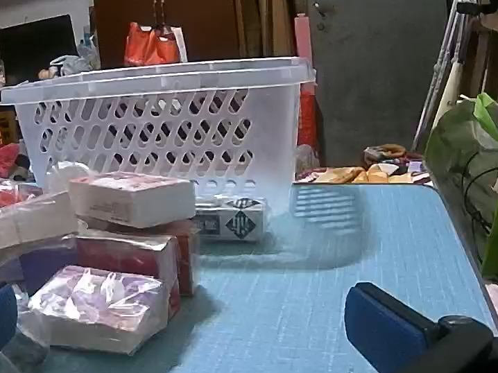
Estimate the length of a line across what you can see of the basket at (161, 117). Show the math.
Actual span ≈ 25.7 cm
Opposite edges: (2, 99), (295, 136)
Span in pixels = √((295 - 2)² + (136 - 99)²) = 295 px
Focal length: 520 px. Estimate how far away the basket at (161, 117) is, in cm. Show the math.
Depth = focal length · actual span / span in pixels = 520 · 25.7 / 295 = 45.3 cm
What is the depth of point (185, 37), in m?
2.559
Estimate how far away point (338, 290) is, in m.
0.311
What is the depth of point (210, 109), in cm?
40.2
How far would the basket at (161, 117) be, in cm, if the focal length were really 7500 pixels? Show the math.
Depth = focal length · actual span / span in pixels = 7500 · 25.7 / 295 = 653.4 cm
